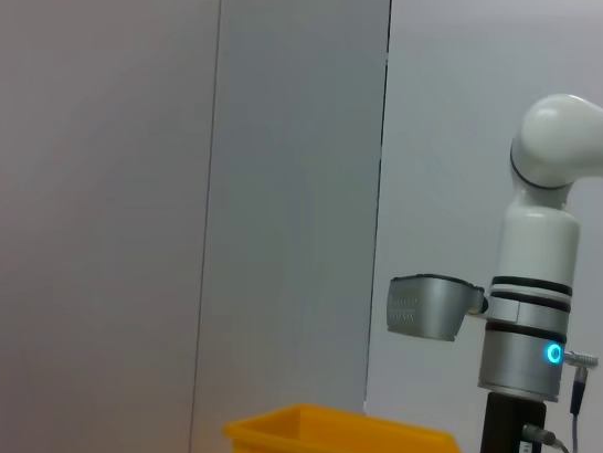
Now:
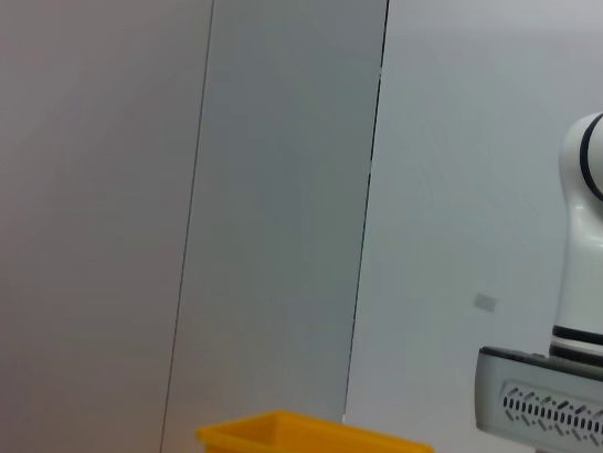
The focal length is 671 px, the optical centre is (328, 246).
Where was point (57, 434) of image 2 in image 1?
[92, 437]
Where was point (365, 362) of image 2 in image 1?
[382, 353]
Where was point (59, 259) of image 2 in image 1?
[84, 270]
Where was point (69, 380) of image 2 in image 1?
[100, 385]
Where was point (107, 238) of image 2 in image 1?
[129, 247]
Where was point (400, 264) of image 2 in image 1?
[413, 255]
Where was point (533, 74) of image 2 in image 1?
[537, 61]
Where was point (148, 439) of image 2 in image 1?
[177, 437]
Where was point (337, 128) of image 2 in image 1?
[345, 125]
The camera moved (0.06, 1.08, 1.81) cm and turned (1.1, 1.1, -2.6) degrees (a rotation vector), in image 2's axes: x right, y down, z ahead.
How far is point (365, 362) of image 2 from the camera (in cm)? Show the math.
Match in image 1: (382, 353)
Lens distortion: small
Without the rotation = (382, 353) rotated by (-1.1, -1.1, 2.6) degrees = (364, 368)
Disparity in y = 368 − 362 = 6 px, too small to triangulate
Depth ≈ 102.1 cm
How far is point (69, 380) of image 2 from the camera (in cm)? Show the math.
Match in image 1: (100, 385)
Lens distortion: small
Without the rotation = (100, 385) rotated by (-1.1, -1.1, 2.6) degrees = (78, 389)
Disparity in x = 78 − 69 = 9 px, too small to triangulate
Depth ≈ 57.3 cm
